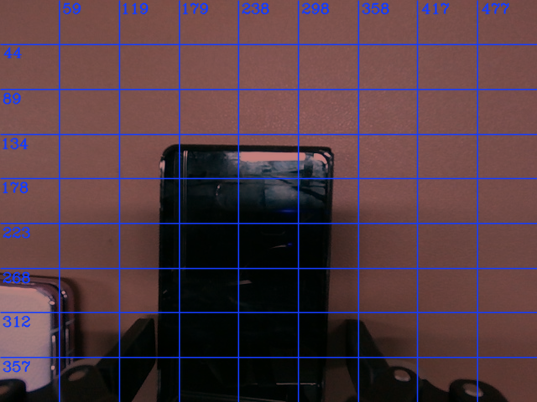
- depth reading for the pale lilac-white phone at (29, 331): 133mm
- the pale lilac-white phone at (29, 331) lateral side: Left
